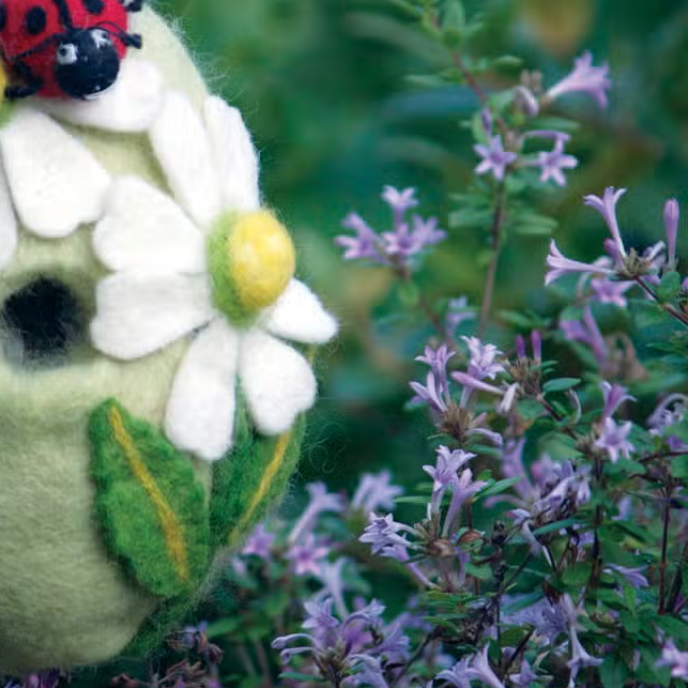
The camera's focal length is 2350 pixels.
Longest side of the white felt daisy at pixel <207, 283> — how long, in millimeters? Tell me briefly. Answer: 108 mm.
